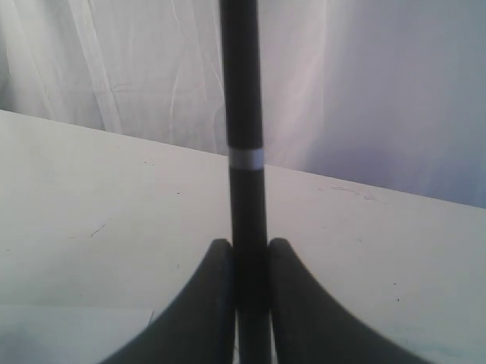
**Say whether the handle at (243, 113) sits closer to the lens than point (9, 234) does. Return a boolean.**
true

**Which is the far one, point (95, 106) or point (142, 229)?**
Point (95, 106), I'd say.

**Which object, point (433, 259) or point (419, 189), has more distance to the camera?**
Probably point (419, 189).

